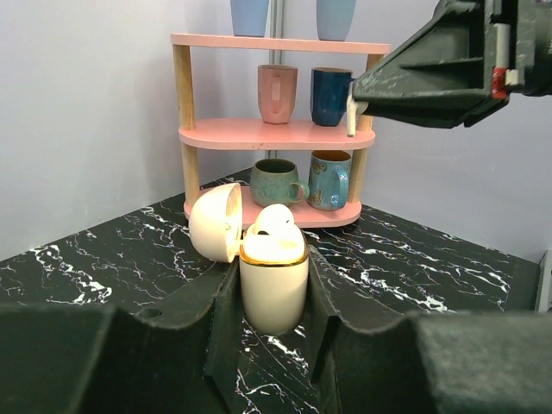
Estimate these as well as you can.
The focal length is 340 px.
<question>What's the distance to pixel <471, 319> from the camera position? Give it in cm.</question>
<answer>3.4 centimeters.</answer>
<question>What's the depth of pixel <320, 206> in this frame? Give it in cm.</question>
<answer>72.5 centimeters.</answer>
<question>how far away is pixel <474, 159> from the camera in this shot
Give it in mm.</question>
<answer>710 millimeters.</answer>
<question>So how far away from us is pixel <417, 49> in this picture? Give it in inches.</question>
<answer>8.6 inches.</answer>
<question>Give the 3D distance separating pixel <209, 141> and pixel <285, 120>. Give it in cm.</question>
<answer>19.8 centimeters.</answer>
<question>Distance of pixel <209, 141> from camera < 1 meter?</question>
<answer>Yes.</answer>
